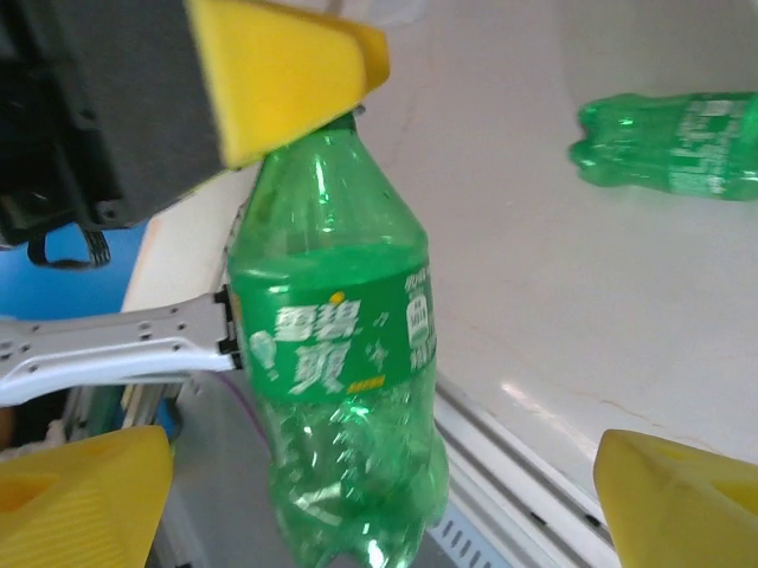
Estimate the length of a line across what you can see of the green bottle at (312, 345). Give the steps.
Actual size: about 5.4 cm
Edge pixels: (243, 352), (435, 335)
Apparent size = sqrt((435 - 243)^2 + (352 - 335)^2) = 193 px
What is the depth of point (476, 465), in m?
0.396
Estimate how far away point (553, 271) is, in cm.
36.9
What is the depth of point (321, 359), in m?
0.116
